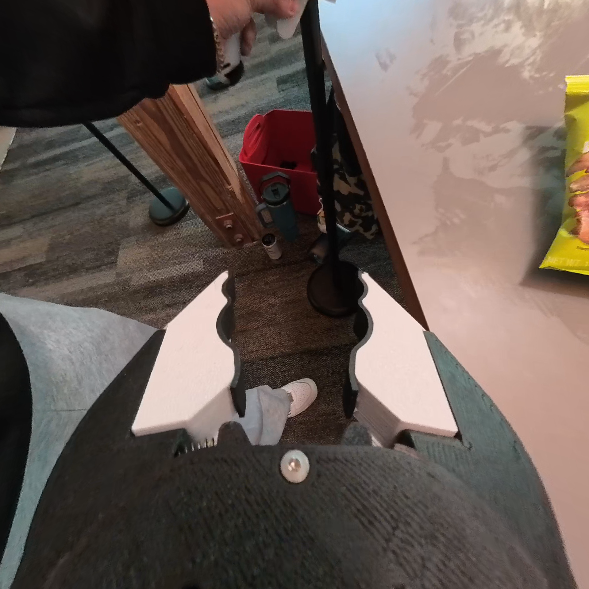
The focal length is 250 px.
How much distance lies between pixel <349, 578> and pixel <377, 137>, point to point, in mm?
About 345 millimetres
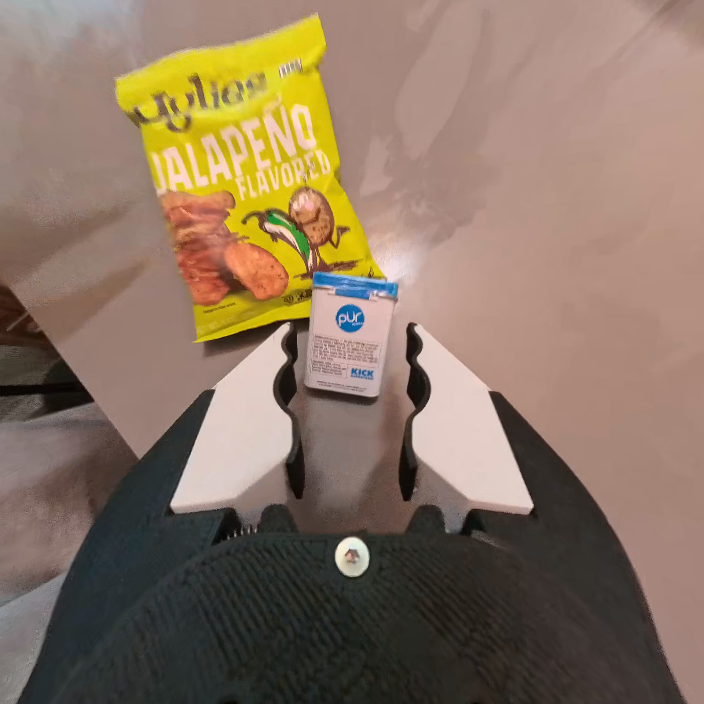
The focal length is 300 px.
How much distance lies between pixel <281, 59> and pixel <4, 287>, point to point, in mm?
About 923 millimetres
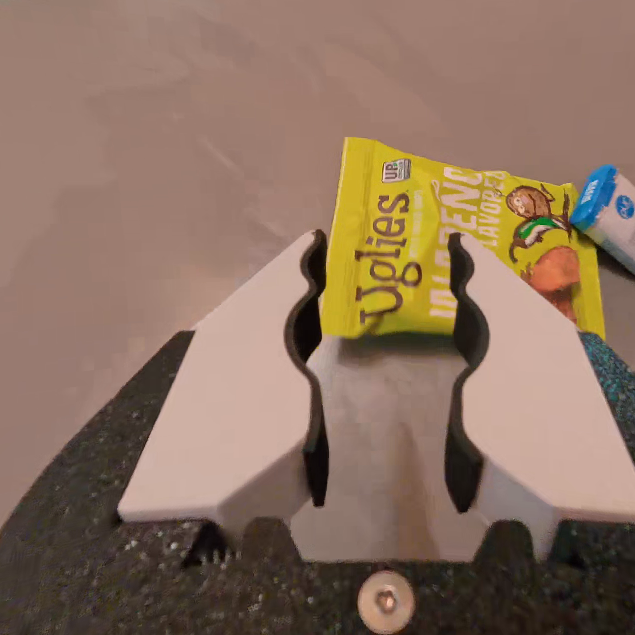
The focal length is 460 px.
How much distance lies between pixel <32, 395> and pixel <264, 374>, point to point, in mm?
About 292 millimetres
